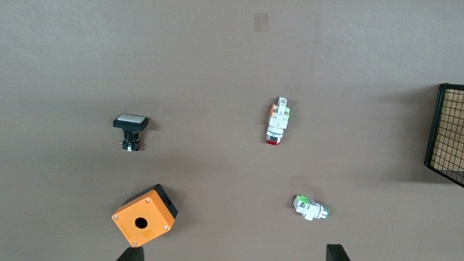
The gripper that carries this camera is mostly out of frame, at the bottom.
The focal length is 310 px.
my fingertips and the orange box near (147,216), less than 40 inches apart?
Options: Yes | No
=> Yes
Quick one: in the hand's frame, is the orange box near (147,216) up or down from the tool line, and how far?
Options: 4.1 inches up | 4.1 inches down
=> 4.1 inches down
